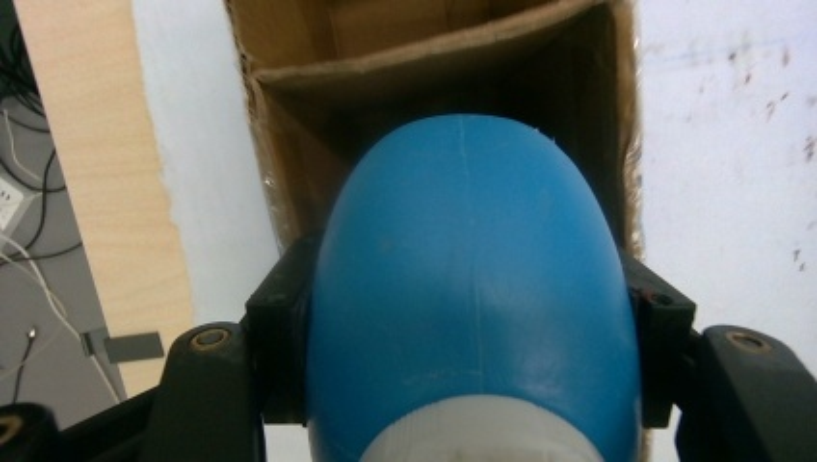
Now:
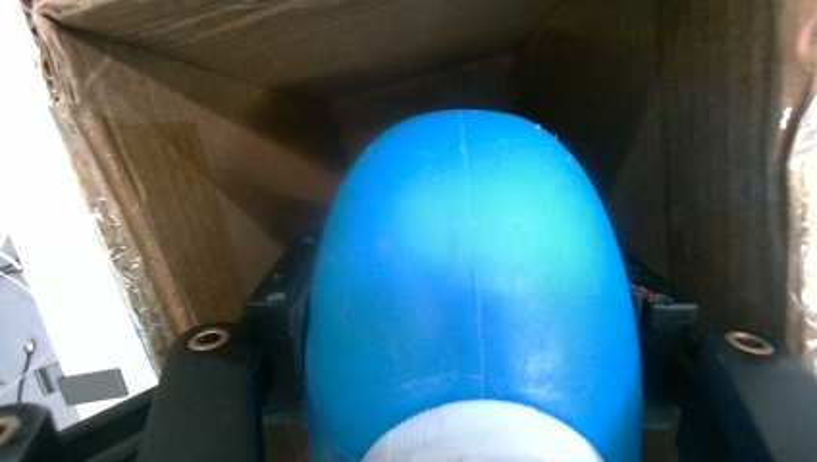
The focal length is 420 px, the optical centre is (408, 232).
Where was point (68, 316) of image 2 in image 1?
[118, 285]
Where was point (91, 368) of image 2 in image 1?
[133, 331]
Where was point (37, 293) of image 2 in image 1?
[94, 264]
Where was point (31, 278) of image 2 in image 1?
[90, 251]
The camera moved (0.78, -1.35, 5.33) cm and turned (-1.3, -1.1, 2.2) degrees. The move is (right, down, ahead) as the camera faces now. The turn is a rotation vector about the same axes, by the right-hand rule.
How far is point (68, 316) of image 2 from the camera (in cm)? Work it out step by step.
Match in image 1: (118, 285)
Lens distortion: small
With the camera's turn undone = (118, 285) rotated by (1.3, 1.1, -2.2) degrees = (133, 285)
Parallax in x = 133 - 68 = 65 px
Pixels from centre = 133 - 408 = -275 px
Depth = (focal length · move right - pixels from centre · move ahead) / parallax = (420 · 0.78 - (-275) · 5.33) / 65 = (327.6 - (-1465.75)) / 65 = 1793.35 / 65 = 27.6 cm
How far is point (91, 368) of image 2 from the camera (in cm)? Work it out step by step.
Match in image 1: (133, 331)
Lens distortion: small
With the camera's turn undone = (133, 331) rotated by (1.3, 1.1, -2.2) degrees = (150, 330)
Parallax in x = 150 - 91 = 59 px
Pixels from centre = 150 - 408 = -258 px
Depth = (focal length · move right - pixels from centre · move ahead) / parallax = (420 · 0.78 - (-258) · 5.33) / 59 = (327.6 - (-1375.14)) / 59 = 1702.74 / 59 = 28.9 cm
